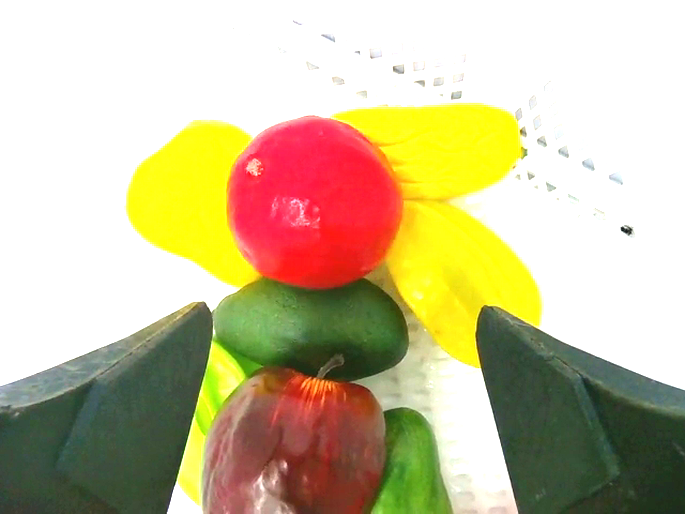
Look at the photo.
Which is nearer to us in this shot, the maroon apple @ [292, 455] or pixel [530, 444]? Pixel [530, 444] is closer.
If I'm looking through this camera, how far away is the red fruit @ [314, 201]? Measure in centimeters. Its depth is about 17.8 centimetres.
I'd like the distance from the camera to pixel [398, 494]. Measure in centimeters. Depth: 20.5 centimetres.
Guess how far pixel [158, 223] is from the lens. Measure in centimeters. I'd estimate 22.3 centimetres.
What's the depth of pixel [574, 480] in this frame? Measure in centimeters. It's roughly 8.5 centimetres from the lens.
